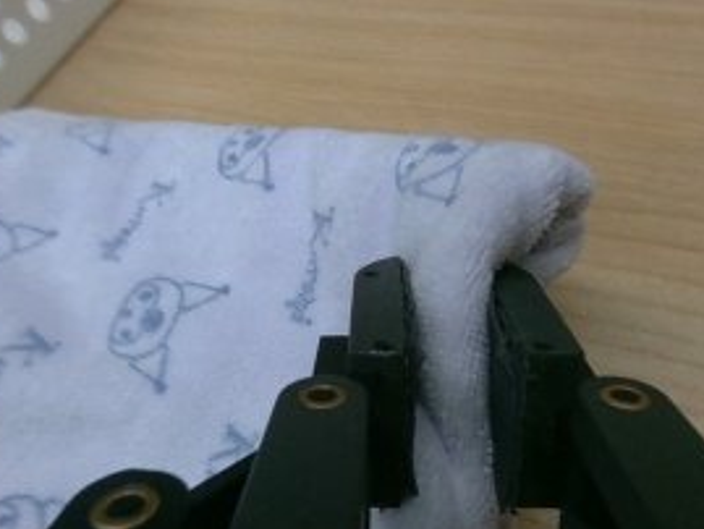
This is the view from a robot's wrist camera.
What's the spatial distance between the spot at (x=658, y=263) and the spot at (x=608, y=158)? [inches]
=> 1.3 inches.
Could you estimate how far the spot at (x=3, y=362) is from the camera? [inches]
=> 4.4 inches.
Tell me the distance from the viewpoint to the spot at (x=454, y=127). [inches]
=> 6.6 inches.
